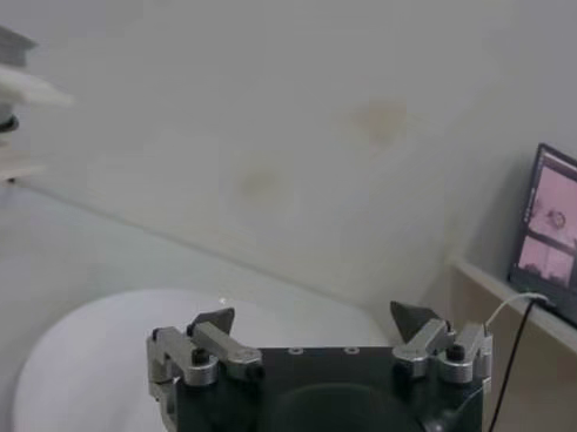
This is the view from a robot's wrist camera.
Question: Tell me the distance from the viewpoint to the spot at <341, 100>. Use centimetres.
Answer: 64.1 cm

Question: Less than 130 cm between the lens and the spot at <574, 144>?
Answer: yes

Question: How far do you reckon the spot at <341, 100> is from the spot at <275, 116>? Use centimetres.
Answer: 11.2 cm

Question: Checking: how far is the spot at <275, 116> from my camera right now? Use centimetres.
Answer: 63.4 cm

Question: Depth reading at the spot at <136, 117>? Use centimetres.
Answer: 60.8 cm

